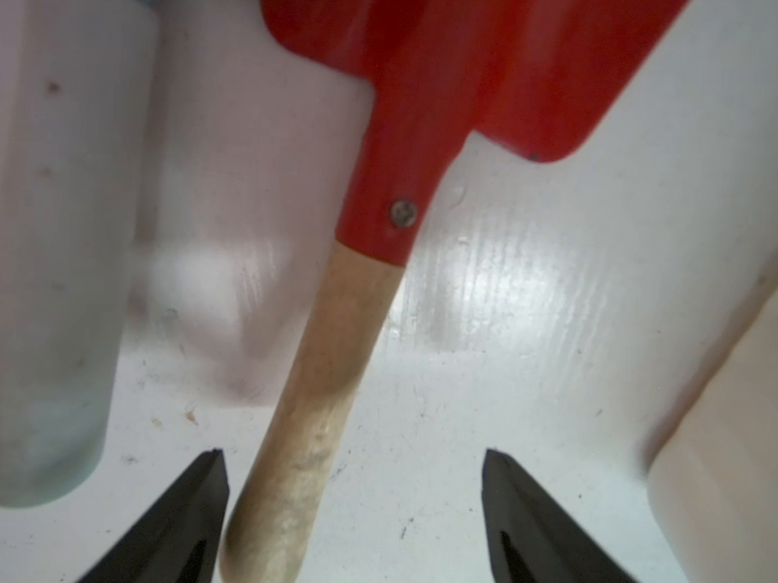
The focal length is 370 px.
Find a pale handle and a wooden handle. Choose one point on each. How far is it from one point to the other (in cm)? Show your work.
Pale handle: pixel (46, 341), depth: about 6.7 cm
Wooden handle: pixel (313, 397), depth: about 8.0 cm
Offset across the image: about 5.0 cm
Depth offset = 8.0 - 6.7 = 1.3 cm
Distance = sqrt(offset across the image^2 + depth offset^2) = sqrt(5.0^2 + 1.3^2) = 5.2 cm
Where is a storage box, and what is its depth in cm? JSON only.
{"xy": [762, 456], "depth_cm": 9.5}
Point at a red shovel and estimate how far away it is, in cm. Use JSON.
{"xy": [477, 47], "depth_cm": 6.7}
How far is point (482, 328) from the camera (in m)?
0.108
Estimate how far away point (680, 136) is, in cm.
8.1
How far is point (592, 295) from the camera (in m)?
0.102
